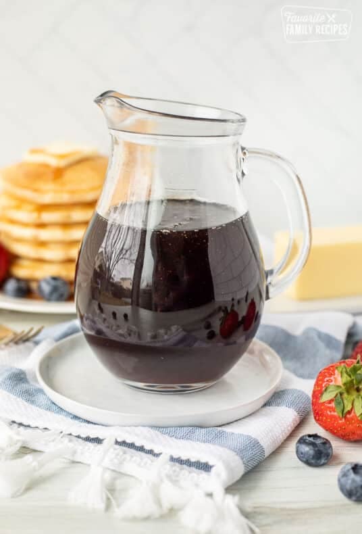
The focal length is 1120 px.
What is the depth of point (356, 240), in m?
0.725
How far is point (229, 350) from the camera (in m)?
0.527
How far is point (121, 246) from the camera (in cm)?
51.1
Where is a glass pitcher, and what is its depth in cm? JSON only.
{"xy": [177, 245], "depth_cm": 50.2}
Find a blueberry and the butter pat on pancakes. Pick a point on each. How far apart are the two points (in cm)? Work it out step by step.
Blueberry: at (313, 450), depth ≈ 49.7 cm
Butter pat on pancakes: at (59, 154), depth ≈ 74.5 cm
Gap across the image ≈ 21.0 cm
Depth gap = 74.5 - 49.7 = 24.8 cm
Straight-line distance = √(gap across the image² + depth gap²) = √(21.0² + 24.8²) = 32.5 cm
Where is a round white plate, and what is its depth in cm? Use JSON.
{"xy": [154, 408], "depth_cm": 52.3}
